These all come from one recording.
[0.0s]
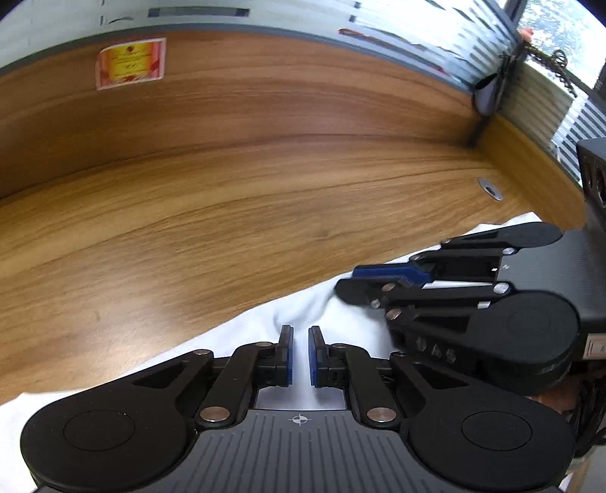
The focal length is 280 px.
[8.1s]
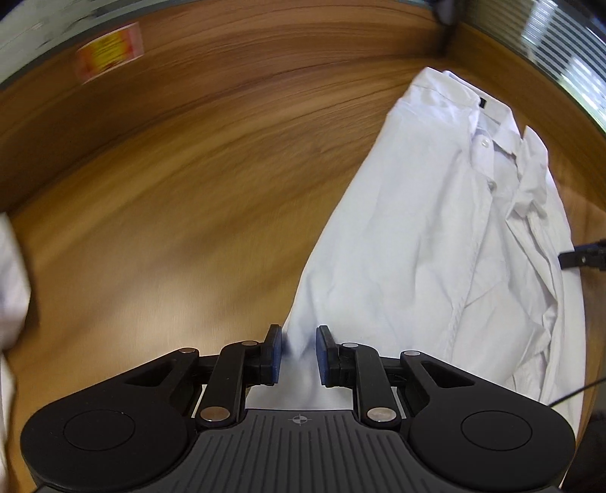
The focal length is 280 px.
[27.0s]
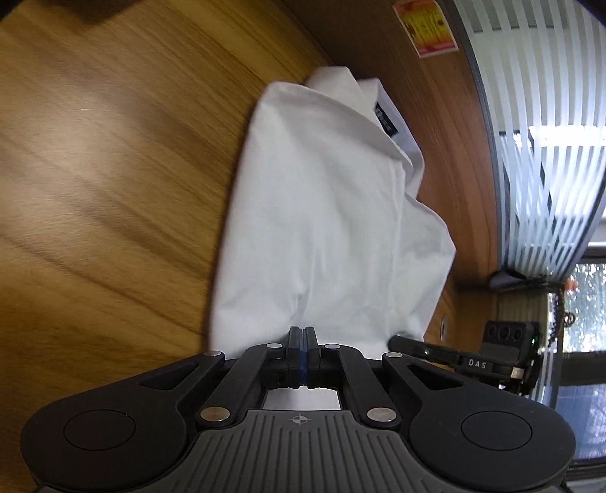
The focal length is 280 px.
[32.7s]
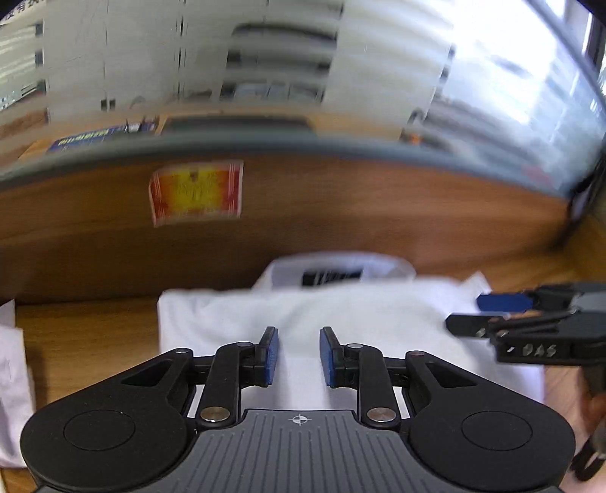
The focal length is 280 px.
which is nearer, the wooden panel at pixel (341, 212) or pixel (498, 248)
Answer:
wooden panel at pixel (341, 212)
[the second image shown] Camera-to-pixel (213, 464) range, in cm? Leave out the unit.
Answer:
4.1
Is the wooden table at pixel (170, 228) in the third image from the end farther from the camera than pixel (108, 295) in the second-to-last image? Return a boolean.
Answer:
True
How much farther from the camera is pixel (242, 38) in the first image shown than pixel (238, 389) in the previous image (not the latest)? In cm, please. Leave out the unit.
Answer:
14.8
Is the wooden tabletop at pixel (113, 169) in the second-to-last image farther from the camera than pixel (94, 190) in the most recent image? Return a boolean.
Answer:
False
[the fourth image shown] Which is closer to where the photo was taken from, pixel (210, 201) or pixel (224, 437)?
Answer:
pixel (224, 437)
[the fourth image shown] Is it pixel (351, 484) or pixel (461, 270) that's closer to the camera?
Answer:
pixel (351, 484)
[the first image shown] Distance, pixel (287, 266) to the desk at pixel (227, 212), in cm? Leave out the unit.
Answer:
7.4
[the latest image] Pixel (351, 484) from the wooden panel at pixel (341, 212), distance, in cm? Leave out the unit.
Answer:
20.5
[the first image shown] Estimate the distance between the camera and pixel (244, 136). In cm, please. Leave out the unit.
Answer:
31.2
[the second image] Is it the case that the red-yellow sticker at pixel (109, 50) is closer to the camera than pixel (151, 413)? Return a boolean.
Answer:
False
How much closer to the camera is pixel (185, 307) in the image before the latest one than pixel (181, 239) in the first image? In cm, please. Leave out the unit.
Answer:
10.2
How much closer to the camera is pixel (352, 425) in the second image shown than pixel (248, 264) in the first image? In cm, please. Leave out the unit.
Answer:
16.3
